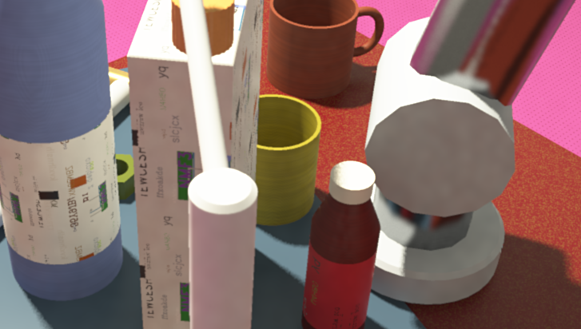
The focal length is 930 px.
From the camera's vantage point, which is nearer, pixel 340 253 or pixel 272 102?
pixel 340 253

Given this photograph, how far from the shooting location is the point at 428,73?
65.2 centimetres

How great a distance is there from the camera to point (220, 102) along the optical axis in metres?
0.453

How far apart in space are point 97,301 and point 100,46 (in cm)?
21.6

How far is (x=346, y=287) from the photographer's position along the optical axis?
660 millimetres

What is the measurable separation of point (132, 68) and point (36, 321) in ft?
1.080

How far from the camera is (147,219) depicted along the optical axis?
50.5 cm

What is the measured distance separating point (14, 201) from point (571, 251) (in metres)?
0.463

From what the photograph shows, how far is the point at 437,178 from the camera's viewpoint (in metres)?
0.670

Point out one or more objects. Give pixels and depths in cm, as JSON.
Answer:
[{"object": "bottle", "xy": [341, 258], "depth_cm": 64.2}, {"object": "mug", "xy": [312, 49], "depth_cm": 91.9}]

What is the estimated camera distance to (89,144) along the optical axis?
0.642 meters

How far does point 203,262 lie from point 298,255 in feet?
1.619

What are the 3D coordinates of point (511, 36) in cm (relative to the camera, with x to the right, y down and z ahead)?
(14.5, -8.4, 61.0)

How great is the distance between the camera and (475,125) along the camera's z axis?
0.637 metres

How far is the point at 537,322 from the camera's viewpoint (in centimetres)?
73.7

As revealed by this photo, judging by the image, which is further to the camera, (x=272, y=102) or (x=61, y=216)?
(x=272, y=102)

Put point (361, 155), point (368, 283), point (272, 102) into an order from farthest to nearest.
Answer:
point (361, 155) > point (272, 102) > point (368, 283)

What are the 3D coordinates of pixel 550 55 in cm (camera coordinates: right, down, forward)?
(70.4, -29.5, 251.7)
